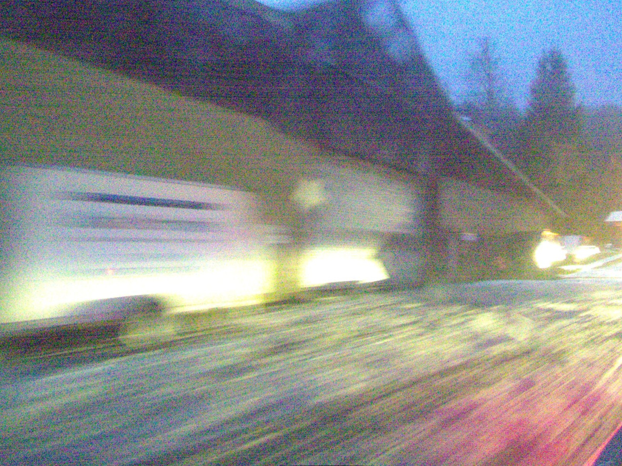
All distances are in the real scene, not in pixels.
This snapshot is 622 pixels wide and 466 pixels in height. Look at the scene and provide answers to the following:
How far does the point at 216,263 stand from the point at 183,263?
51cm

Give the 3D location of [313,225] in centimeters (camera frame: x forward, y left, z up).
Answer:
(1105, -9, 21)

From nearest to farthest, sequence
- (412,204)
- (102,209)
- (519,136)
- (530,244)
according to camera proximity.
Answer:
(102,209)
(412,204)
(530,244)
(519,136)

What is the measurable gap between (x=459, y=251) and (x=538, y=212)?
900 centimetres

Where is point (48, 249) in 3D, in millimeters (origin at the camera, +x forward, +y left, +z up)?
(4842, 3168, -198)

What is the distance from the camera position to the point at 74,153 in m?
6.73

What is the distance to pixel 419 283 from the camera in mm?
13498

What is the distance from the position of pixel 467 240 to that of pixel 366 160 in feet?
21.1

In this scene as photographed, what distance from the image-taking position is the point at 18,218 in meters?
4.67

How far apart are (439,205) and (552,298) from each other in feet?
21.2

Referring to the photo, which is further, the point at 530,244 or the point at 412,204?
the point at 530,244

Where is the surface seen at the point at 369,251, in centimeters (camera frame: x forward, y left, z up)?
(1267, -194, -60)

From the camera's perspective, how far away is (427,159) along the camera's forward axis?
1392 cm

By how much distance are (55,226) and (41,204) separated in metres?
0.30

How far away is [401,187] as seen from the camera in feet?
45.6

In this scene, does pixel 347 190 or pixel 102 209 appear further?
pixel 347 190

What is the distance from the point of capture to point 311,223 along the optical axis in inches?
433

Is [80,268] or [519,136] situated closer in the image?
[80,268]

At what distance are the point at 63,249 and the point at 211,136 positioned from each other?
166 inches

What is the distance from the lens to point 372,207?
502 inches

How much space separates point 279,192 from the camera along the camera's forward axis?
953 centimetres

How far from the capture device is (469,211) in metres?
16.2

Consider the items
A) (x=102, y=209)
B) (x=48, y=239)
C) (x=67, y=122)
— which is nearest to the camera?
(x=48, y=239)
